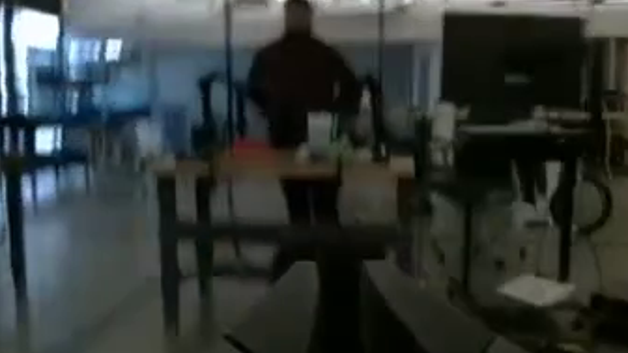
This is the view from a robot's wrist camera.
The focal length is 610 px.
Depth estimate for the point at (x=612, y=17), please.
Approx. 5.00 m

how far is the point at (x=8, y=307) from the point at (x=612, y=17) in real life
Approx. 4.83 m

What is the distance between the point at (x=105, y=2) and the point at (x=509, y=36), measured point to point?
Approx. 3.40 m

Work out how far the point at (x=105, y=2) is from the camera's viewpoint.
Approx. 4.89 m

